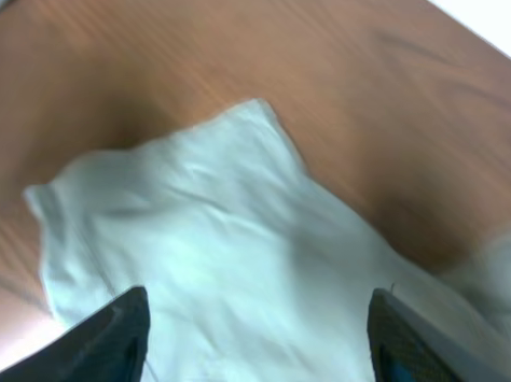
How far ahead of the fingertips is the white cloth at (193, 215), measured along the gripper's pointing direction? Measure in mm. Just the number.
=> 200
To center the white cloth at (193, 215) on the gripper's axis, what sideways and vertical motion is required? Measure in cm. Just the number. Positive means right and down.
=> [-5.9, 8.2]
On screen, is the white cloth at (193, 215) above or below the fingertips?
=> above
